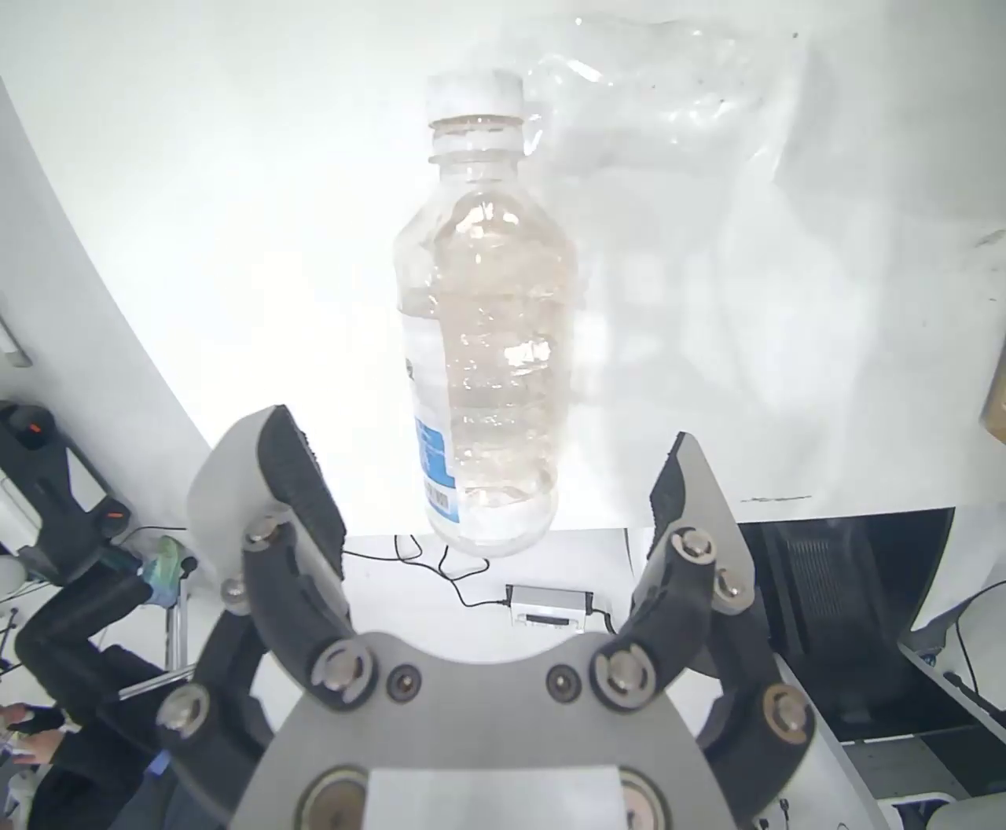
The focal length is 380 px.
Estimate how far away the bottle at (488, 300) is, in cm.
13.9
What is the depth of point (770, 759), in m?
0.055
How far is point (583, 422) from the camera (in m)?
0.203
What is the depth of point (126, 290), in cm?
20.7
